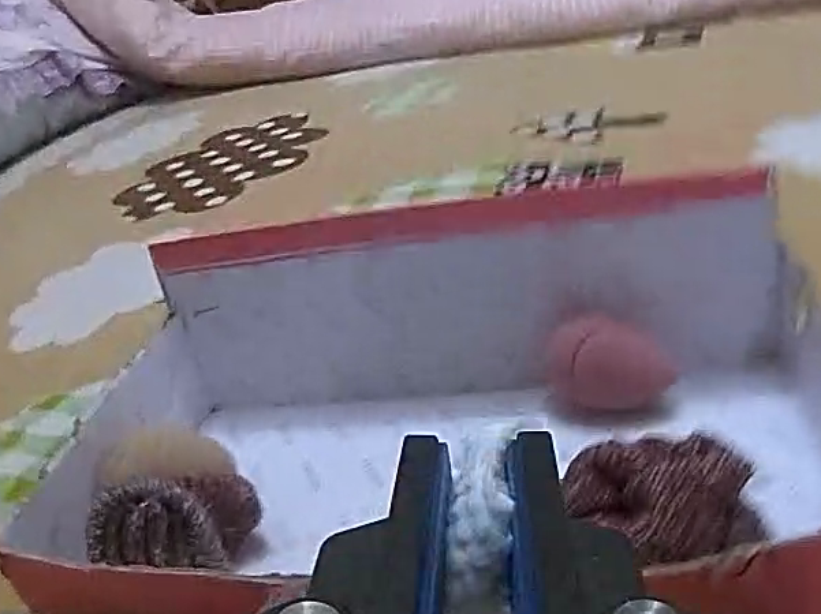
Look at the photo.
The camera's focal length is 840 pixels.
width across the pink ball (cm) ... 5.1
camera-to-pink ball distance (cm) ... 31.8
